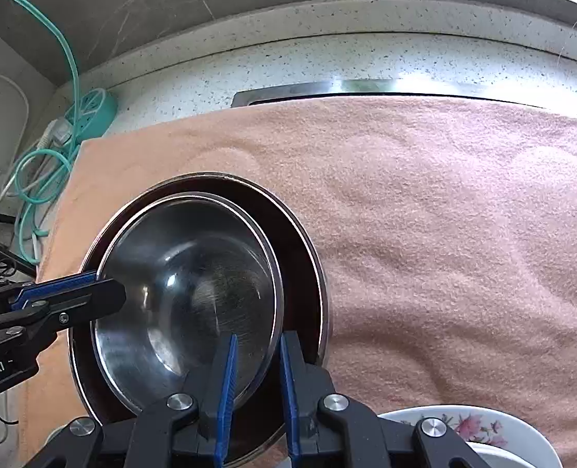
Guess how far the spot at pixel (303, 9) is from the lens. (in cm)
Approx. 30.8 cm.
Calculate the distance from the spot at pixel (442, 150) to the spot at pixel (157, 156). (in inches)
Approx. 9.6 in.
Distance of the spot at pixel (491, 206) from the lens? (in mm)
Approx. 179 mm.
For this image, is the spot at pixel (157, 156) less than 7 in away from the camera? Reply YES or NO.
NO.
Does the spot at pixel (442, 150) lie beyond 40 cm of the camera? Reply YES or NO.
NO.
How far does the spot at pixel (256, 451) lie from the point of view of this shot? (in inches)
Approx. 4.0 in.
